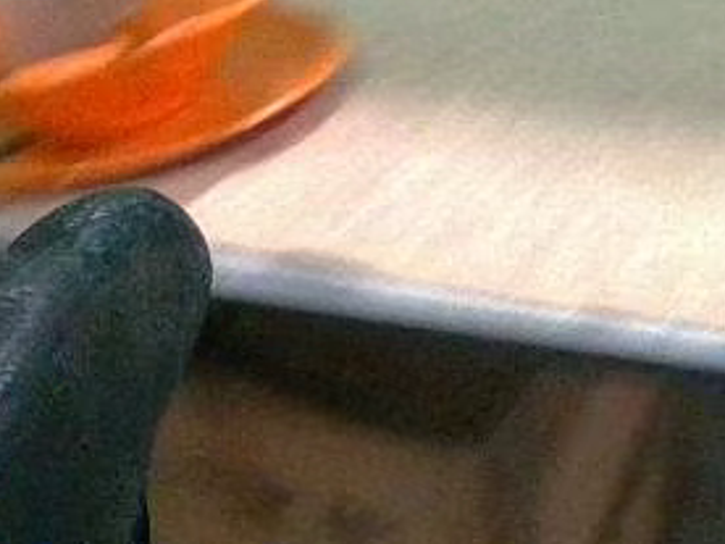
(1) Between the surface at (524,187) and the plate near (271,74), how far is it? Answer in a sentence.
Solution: Measured point to point, the plate near (271,74) and the surface at (524,187) are 13.6 centimetres apart.
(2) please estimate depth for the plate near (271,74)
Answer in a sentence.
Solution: In camera coordinates, the plate near (271,74) has a depth of 46.9 centimetres.
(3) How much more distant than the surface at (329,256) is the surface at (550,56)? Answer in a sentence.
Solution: Along the optical axis, the surface at (550,56) is offset behind the surface at (329,256) by 10.9 centimetres.
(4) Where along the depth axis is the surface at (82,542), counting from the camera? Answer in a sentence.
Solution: In camera coordinates, the surface at (82,542) has a depth of 7.7 centimetres.
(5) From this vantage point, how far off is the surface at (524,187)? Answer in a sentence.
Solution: The scene depth at the surface at (524,187) is 39.6 centimetres.
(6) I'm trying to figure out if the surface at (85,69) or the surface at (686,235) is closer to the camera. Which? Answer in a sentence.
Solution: When the surface at (85,69) and the surface at (686,235) are compared by distance to the camera, the closer is the surface at (686,235).
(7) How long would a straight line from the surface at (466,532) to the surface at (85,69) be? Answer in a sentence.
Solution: Going straight from the surface at (466,532) to the surface at (85,69) covers 33.5 centimetres.
